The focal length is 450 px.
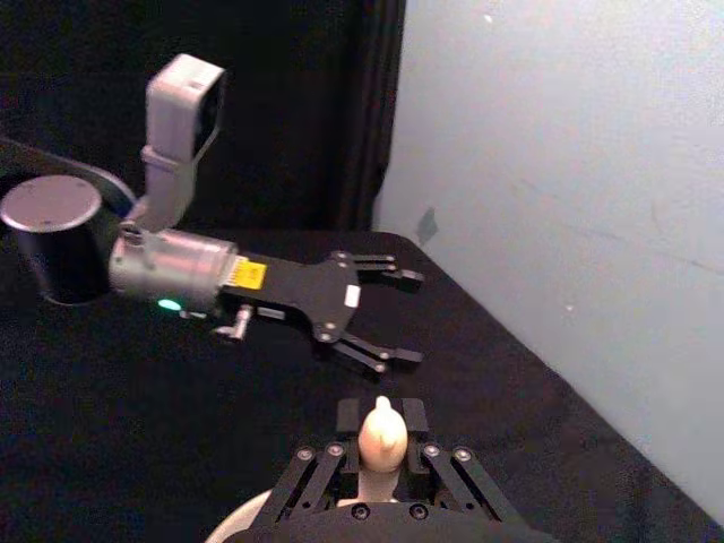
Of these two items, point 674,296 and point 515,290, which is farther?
point 515,290

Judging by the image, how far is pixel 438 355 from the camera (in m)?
0.509

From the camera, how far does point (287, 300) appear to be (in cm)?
31.6

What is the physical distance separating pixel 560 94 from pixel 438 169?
0.883 feet

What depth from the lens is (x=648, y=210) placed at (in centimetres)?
40.7

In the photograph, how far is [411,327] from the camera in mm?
558

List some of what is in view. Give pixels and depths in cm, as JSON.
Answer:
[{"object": "spoon", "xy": [382, 437], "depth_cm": 14.2}]

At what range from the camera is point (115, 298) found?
50.8 centimetres

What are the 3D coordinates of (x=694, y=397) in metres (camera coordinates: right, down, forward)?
(0.285, 0.107, 0.376)

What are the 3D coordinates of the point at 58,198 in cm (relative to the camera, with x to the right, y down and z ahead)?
(-20.4, -5.0, 30.0)

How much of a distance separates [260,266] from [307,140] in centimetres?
63.1

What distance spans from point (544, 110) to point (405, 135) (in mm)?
366

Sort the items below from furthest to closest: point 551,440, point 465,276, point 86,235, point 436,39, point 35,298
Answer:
point 436,39 → point 465,276 → point 35,298 → point 551,440 → point 86,235

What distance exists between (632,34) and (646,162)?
122 mm

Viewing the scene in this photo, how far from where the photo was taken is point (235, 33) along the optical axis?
30.53 inches

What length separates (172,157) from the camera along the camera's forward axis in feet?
0.773

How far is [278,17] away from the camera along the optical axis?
0.790m

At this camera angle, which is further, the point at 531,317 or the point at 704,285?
the point at 531,317
